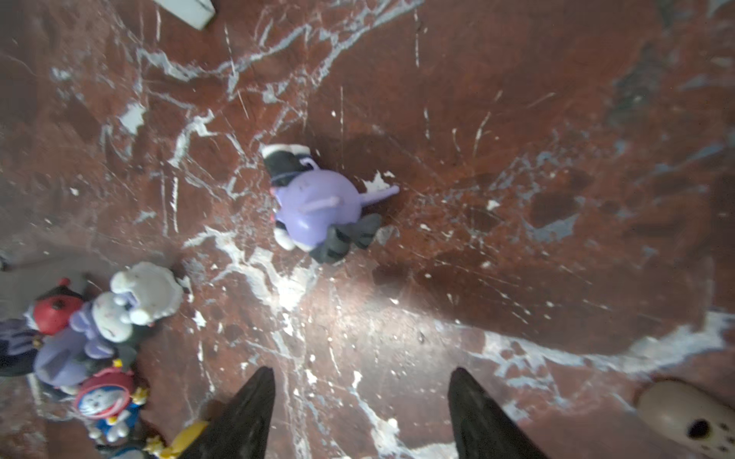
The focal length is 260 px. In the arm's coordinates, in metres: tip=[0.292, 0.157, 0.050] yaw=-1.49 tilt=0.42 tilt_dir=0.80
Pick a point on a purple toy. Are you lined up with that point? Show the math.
Purple toy: pixel (318, 207)
Where the gripper would land: (378, 322)
Error right in the picture ≈ -0.015 m
Error up in the picture ≈ 0.058 m
Picture right, in the arm's axes = (cos(yaw), sin(yaw)) = (cos(-1.49), sin(-1.49)) = (0.081, -0.997)
Picture up, in the arm's axes = (-sin(yaw), cos(yaw)) = (0.997, 0.081)
Move = error right × picture right + error up × picture up = -0.015 × (0.081, -0.997) + 0.058 × (0.997, 0.081) = (0.057, 0.020) m
Target = tip + move = (0.292, 0.157) + (0.057, 0.020) = (0.349, 0.177) m
Length of the move = √(0.057² + 0.020²) = 0.060 m
Lined up (within 0.02 m)? 0.060 ≥ 0.02, so no
